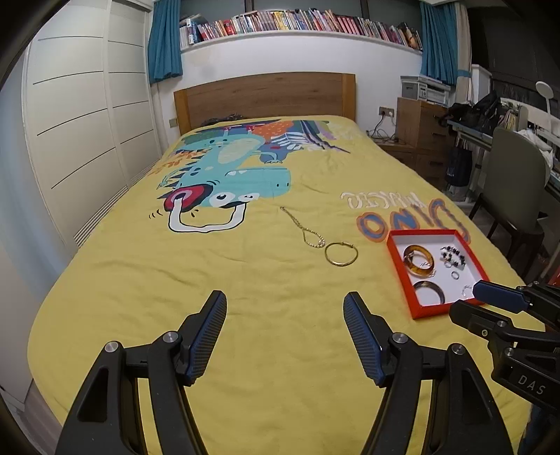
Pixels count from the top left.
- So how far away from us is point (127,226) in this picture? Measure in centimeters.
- about 59.9 centimeters
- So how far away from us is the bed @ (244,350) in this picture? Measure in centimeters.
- about 29.0 centimeters
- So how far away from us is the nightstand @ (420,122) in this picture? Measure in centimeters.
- about 130.5 centimeters
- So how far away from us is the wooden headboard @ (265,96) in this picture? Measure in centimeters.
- about 149.3 centimeters
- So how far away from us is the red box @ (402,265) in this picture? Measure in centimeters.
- about 36.1 centimeters
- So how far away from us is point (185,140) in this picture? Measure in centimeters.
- about 133.1 centimeters
